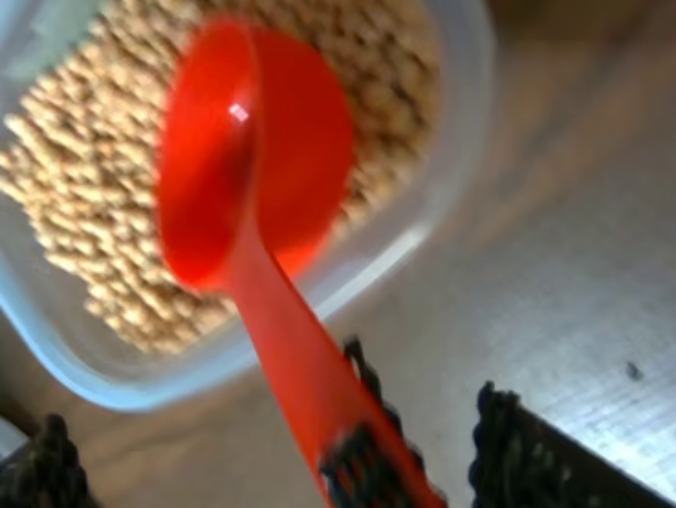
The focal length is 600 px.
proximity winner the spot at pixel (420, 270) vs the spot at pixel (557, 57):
the spot at pixel (557, 57)
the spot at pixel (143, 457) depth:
10.9 in
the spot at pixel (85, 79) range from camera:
6.8 in
